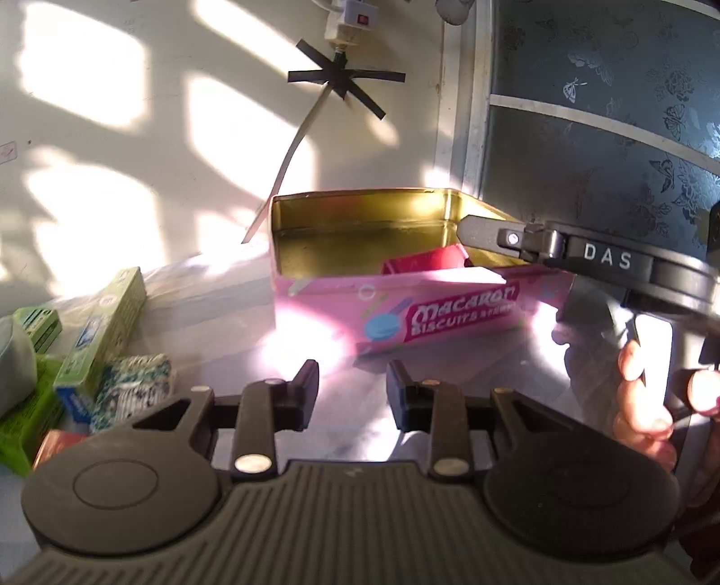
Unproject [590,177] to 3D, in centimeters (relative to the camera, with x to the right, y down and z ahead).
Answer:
(39.0, -18.7, 42.6)

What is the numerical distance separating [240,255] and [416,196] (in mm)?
278

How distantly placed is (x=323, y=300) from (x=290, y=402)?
127mm

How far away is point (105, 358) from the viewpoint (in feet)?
0.668

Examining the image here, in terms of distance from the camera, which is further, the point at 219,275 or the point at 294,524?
the point at 219,275

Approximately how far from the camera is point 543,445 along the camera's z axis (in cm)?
6.1

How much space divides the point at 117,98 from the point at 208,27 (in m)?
0.141

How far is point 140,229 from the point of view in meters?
0.366

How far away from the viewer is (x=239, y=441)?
0.069m

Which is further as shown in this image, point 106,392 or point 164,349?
point 164,349

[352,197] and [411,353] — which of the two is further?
[352,197]

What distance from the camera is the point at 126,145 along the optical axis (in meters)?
0.309

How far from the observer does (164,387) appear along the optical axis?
0.204 m

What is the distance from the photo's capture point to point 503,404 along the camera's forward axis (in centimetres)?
8.4

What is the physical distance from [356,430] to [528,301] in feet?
0.616

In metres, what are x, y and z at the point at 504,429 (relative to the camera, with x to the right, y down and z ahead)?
(0.039, 0.035, 0.074)

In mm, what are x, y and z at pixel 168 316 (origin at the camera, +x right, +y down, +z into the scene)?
(-193, 26, 317)

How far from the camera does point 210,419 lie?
3.37 inches

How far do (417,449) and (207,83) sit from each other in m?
0.443

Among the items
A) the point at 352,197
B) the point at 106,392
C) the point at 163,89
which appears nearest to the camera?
the point at 106,392

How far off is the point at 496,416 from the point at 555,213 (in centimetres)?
55.5

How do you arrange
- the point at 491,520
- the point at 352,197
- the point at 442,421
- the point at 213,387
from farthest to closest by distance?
the point at 352,197
the point at 213,387
the point at 442,421
the point at 491,520

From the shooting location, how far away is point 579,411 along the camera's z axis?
209mm
